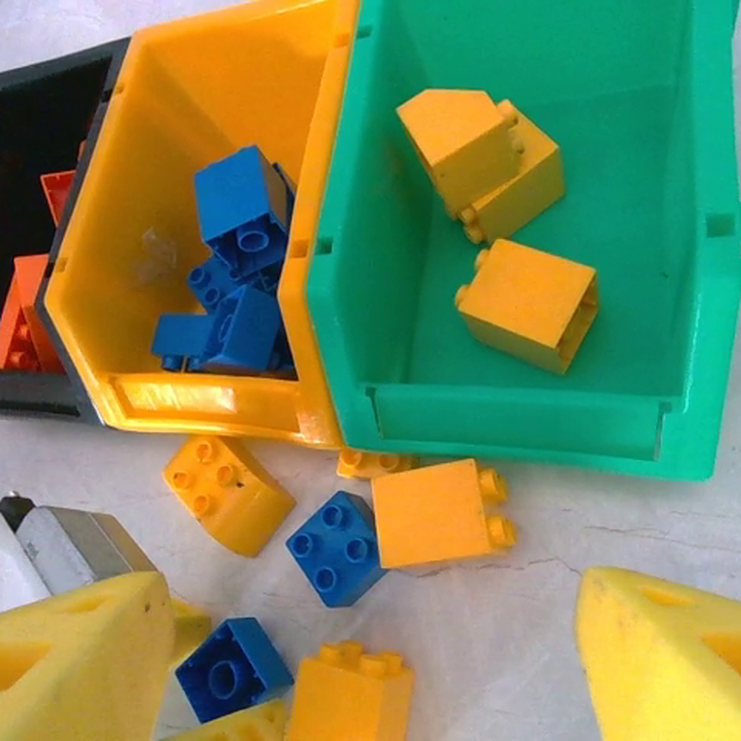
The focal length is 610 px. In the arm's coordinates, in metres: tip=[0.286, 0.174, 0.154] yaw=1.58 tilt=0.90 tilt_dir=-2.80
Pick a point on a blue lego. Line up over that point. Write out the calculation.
Blue lego: pixel (335, 547)
Where the gripper would land: (521, 608)
Error right in the image ≈ -0.064 m
Error up in the image ≈ 0.022 m
Image right, in the arm's axes = (cos(yaw), sin(yaw)) = (cos(1.58), sin(1.58)) = (-0.009, 1.000)
Image up, in the arm's axes = (-sin(yaw), cos(yaw)) = (-1.000, -0.009)
Move = error right * image right + error up * image up = -0.064 * (-0.009, 1.000) + 0.022 * (-1.000, -0.009) = (-0.021, -0.064) m
New position = tip + move = (0.286, 0.174) + (-0.021, -0.064) = (0.265, 0.110) m
Distance to move = sqrt((-0.021)^2 + (-0.064)^2) = 0.067 m
Lined up to begin with (within 0.02 m)? 0.067 >= 0.02, so no
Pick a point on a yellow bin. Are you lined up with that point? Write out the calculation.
Yellow bin: pixel (212, 84)
Where the gripper would land: (521, 608)
Error right in the image ≈ -0.110 m
Error up in the image ≈ 0.229 m
Image right, in the arm's axes = (cos(yaw), sin(yaw)) = (cos(1.58), sin(1.58)) = (-0.009, 1.000)
Image up, in the arm's axes = (-sin(yaw), cos(yaw)) = (-1.000, -0.009)
Move = error right * image right + error up * image up = -0.110 * (-0.009, 1.000) + 0.229 * (-1.000, -0.009) = (-0.228, -0.112) m
New position = tip + move = (0.286, 0.174) + (-0.228, -0.112) = (0.058, 0.062) m
Distance to move = sqrt((-0.228)^2 + (-0.112)^2) = 0.254 m
Lined up (within 0.02 m)? 0.254 >= 0.02, so no
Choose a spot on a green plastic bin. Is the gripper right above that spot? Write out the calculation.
Green plastic bin: pixel (624, 81)
Where the gripper would land: (521, 608)
Error right in the image ≈ 0.065 m
Error up in the image ≈ 0.201 m
Image right, in the arm's axes = (cos(yaw), sin(yaw)) = (cos(1.58), sin(1.58)) = (-0.009, 1.000)
Image up, in the arm's axes = (-sin(yaw), cos(yaw)) = (-1.000, -0.009)
Move = error right * image right + error up * image up = 0.065 * (-0.009, 1.000) + 0.201 * (-1.000, -0.009) = (-0.202, 0.063) m
New position = tip + move = (0.286, 0.174) + (-0.202, 0.063) = (0.084, 0.237) m
Distance to move = sqrt((-0.202)^2 + 0.063^2) = 0.212 m
Lined up (within 0.02 m)? 0.212 >= 0.02, so no
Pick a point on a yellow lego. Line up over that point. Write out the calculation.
Yellow lego: pixel (528, 304)
Where the gripper would land: (521, 608)
Error right in the image ≈ 0.018 m
Error up in the image ≈ 0.098 m
Image right, in the arm's axes = (cos(yaw), sin(yaw)) = (cos(1.58), sin(1.58)) = (-0.009, 1.000)
Image up, in the arm's axes = (-sin(yaw), cos(yaw)) = (-1.000, -0.009)
Move = error right * image right + error up * image up = 0.018 * (-0.009, 1.000) + 0.098 * (-1.000, -0.009) = (-0.098, 0.017) m
New position = tip + move = (0.286, 0.174) + (-0.098, 0.017) = (0.188, 0.191) m
Distance to move = sqrt((-0.098)^2 + 0.017^2) = 0.099 m
Lined up to begin with (within 0.02 m)? 0.099 >= 0.02, so no
